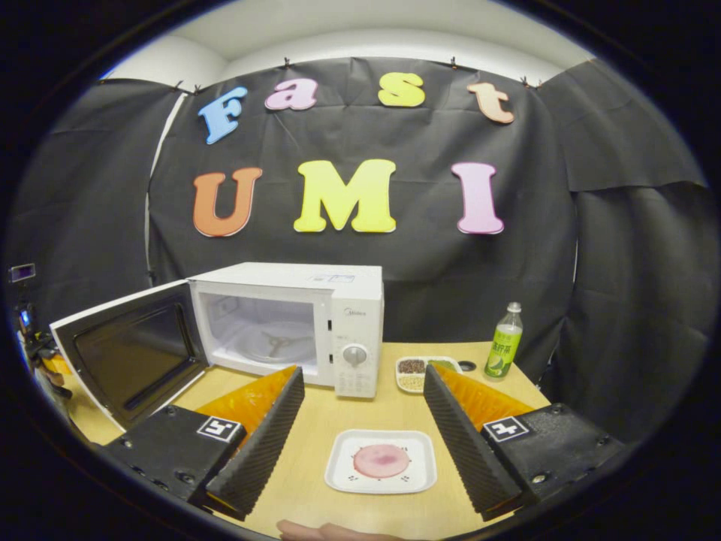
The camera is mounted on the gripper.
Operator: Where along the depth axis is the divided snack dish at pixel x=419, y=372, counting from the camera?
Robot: 20.1 in.
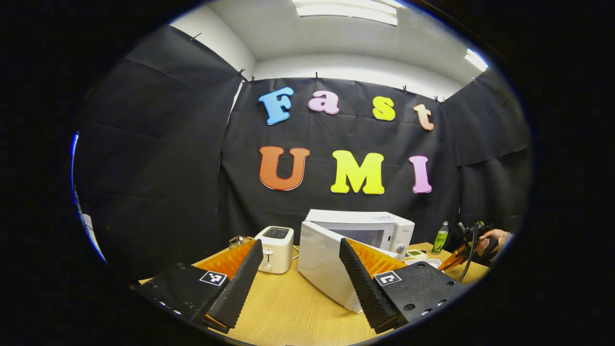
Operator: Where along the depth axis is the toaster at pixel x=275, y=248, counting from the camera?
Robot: 16.2 in.
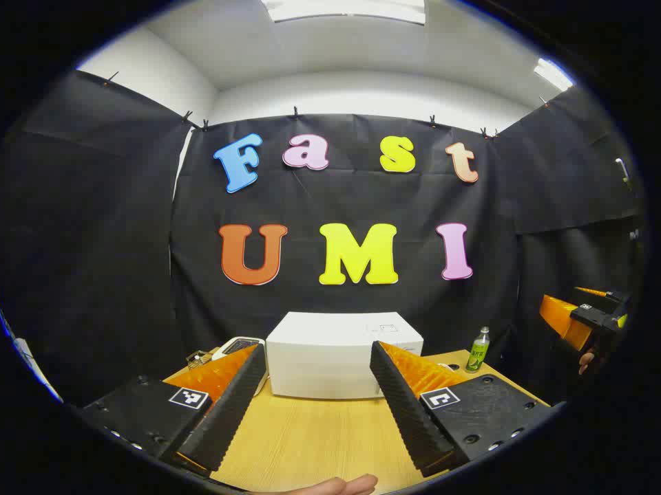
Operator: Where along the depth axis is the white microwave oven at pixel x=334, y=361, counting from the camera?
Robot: 17.9 in.
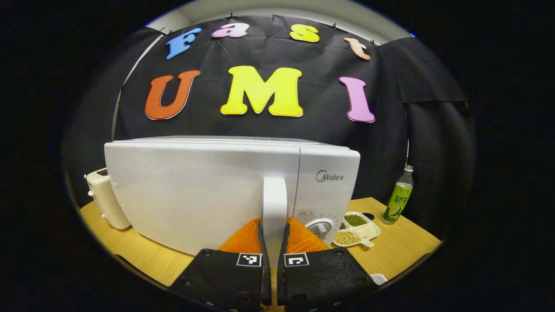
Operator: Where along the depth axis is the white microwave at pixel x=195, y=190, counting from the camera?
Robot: 4.7 in.
